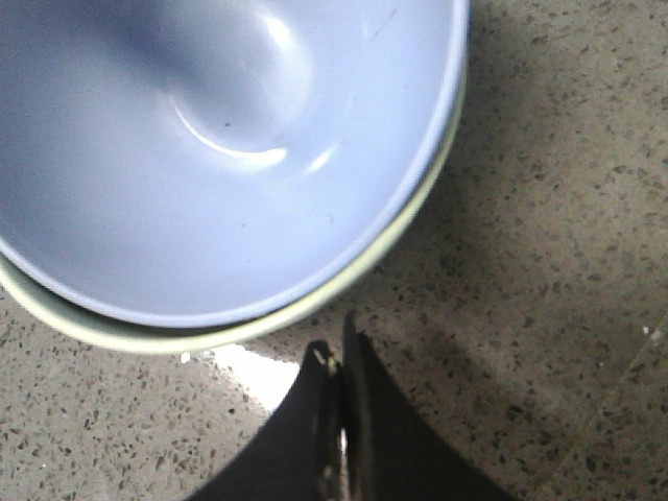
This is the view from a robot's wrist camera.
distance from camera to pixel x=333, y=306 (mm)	155
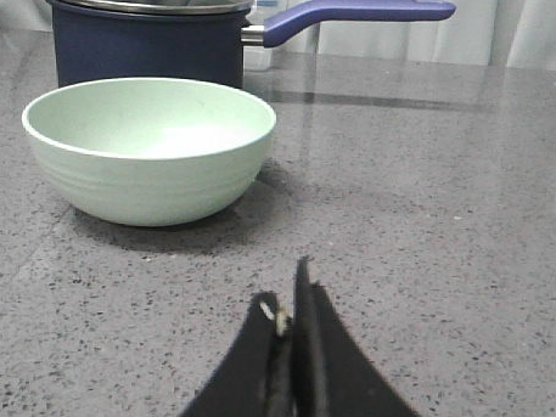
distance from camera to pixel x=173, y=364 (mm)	230
